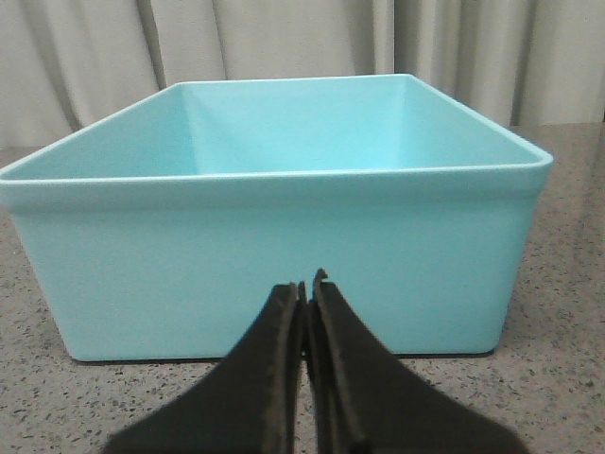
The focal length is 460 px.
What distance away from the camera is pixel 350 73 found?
654mm

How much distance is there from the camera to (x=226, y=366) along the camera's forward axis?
0.08 meters

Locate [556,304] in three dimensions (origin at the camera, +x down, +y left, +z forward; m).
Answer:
(0.056, -0.146, 0.269)

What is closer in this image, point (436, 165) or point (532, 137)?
point (436, 165)

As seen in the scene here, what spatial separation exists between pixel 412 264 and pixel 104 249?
0.449ft

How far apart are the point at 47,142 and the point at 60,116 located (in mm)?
46

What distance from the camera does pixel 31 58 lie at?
625 millimetres

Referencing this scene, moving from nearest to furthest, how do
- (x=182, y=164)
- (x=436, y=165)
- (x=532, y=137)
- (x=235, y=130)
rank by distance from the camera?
1. (x=436, y=165)
2. (x=182, y=164)
3. (x=235, y=130)
4. (x=532, y=137)

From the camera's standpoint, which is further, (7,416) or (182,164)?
(182,164)

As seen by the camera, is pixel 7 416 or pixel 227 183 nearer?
pixel 227 183

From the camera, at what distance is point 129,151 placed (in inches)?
13.22

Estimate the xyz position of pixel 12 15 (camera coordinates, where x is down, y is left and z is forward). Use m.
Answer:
(-0.246, 0.376, 0.603)

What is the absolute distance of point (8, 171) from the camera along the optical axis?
0.21 meters

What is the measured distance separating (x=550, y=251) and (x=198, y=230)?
10.01 inches

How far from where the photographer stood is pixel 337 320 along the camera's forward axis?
0.10 metres

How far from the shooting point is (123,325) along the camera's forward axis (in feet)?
0.74

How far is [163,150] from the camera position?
40.4 cm

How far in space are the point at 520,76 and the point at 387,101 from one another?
0.33 m

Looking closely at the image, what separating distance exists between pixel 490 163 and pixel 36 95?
2.058ft

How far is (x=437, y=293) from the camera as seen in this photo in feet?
0.71

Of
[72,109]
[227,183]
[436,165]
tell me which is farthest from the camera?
[72,109]

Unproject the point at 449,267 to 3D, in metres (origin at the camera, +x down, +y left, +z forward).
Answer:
(0.027, -0.066, 0.208)

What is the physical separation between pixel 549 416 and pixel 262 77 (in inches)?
22.14
